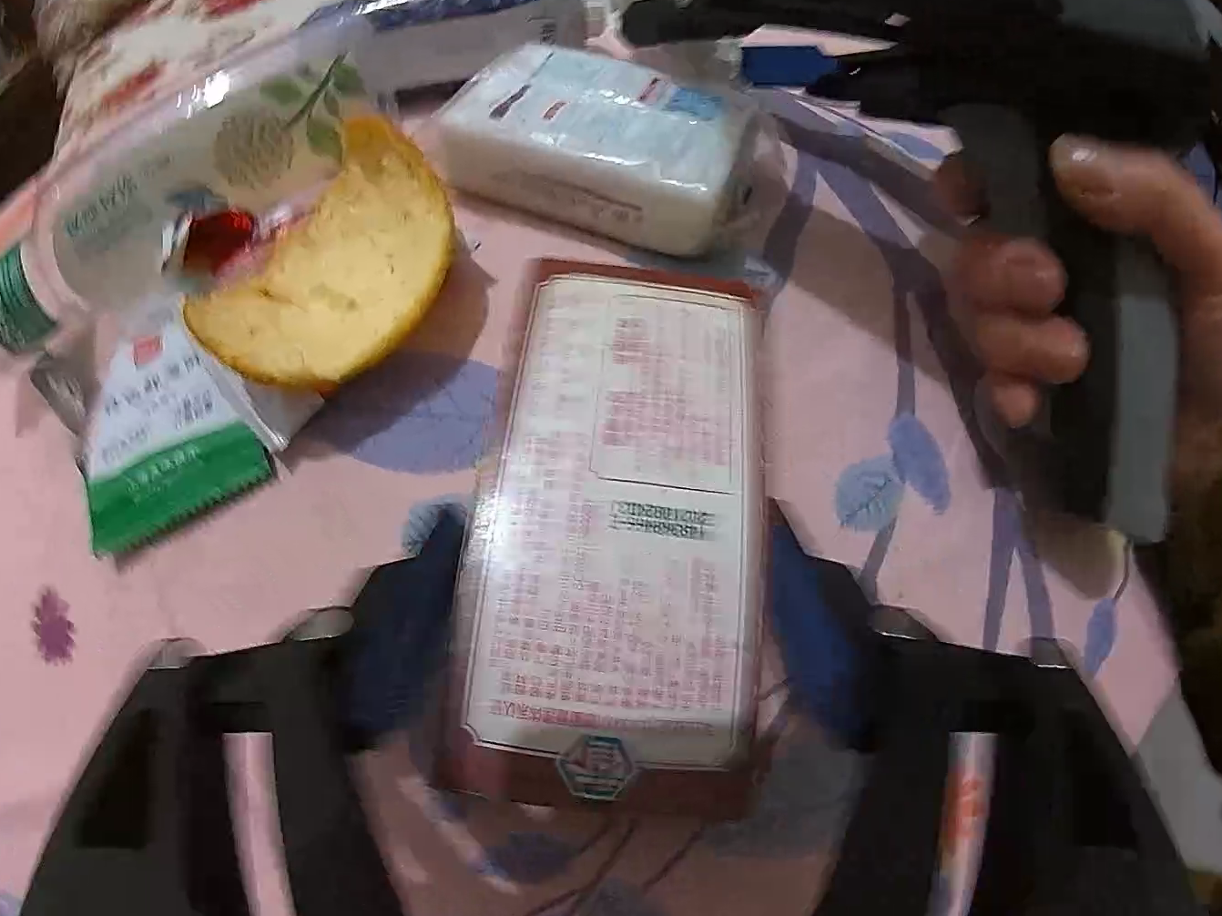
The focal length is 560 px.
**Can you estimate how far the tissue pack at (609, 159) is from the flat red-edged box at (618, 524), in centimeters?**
9.9 centimeters

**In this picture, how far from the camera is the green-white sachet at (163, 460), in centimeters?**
11.6 centimeters

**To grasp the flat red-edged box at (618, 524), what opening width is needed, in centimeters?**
5.9 centimeters

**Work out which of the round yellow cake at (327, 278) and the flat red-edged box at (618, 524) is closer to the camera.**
the flat red-edged box

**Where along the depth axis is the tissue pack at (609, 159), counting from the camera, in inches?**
5.8 inches

